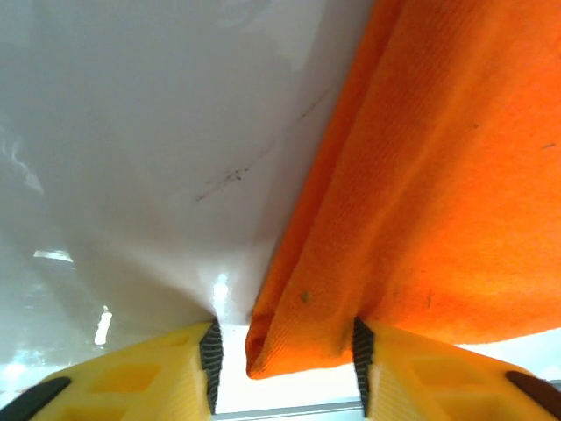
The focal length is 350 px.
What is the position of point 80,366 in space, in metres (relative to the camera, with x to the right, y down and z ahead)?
(-0.040, 0.031, 0.068)

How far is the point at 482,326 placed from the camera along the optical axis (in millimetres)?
115

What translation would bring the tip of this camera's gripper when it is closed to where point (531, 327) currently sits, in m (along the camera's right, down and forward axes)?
(0.089, 0.008, 0.030)

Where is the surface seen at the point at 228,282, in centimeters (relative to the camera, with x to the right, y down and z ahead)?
(-1.3, 1.8, 8.3)

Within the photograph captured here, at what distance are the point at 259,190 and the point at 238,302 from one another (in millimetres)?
35

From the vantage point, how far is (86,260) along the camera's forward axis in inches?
2.67

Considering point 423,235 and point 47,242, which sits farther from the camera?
point 423,235

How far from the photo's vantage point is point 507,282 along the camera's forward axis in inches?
4.10

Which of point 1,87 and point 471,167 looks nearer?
point 1,87

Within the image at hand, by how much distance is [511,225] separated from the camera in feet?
0.292

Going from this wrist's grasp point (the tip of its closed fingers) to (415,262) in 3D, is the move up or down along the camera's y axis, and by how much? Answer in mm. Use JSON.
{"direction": "up", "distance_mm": 21}

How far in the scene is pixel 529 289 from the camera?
0.108m

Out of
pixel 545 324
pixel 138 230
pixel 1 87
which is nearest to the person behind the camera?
pixel 1 87

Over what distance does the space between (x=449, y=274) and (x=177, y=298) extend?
0.240ft

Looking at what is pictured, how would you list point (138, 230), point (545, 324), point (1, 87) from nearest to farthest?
point (1, 87) < point (138, 230) < point (545, 324)

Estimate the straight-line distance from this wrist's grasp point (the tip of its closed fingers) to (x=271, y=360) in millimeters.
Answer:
7

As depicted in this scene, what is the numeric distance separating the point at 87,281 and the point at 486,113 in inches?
3.44

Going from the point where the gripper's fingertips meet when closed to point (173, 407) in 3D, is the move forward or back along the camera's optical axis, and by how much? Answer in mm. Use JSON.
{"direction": "back", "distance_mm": 35}

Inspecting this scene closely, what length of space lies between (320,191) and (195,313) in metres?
0.046

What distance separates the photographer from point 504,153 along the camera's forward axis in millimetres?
75

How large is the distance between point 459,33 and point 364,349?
0.068m

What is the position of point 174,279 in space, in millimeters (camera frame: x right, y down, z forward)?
(-24, 16, 78)

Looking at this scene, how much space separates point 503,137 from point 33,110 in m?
0.086

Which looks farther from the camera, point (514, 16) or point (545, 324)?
point (545, 324)

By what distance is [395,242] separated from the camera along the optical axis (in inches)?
3.22

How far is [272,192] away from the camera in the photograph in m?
0.069

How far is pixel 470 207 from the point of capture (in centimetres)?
8.2
